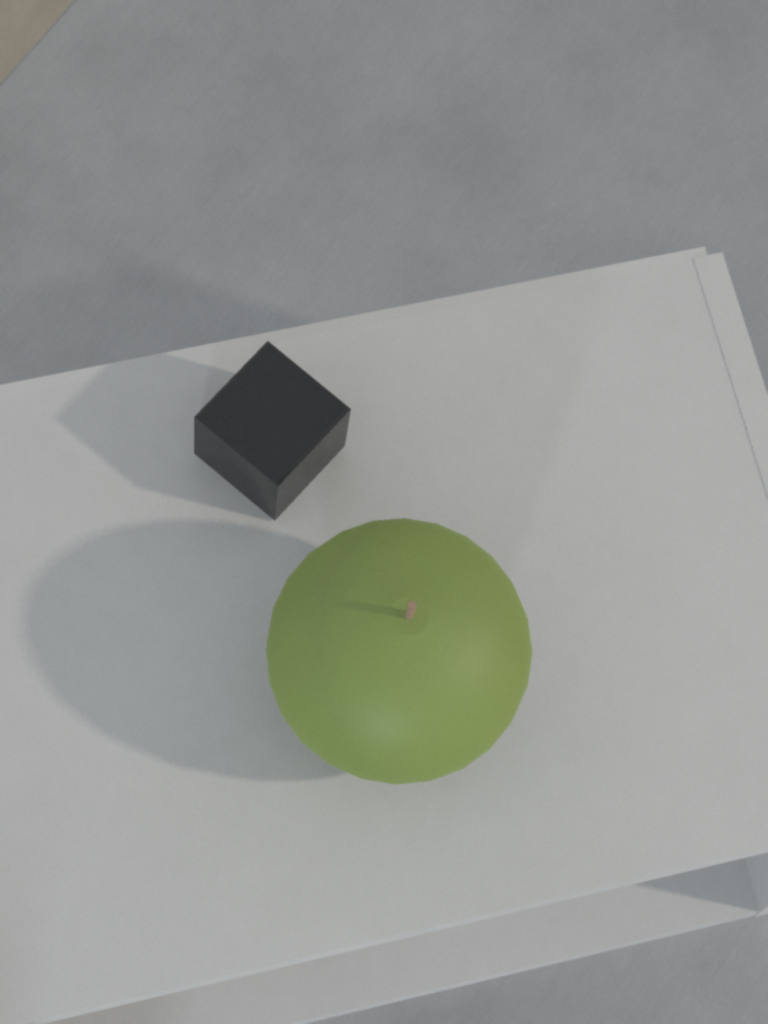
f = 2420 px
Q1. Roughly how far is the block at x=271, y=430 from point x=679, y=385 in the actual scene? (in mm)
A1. 143 millimeters

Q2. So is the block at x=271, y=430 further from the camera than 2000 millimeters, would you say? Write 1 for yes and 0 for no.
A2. 0

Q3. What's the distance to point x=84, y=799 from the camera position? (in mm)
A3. 740 millimeters

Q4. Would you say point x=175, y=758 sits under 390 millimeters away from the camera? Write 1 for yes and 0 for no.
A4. 0

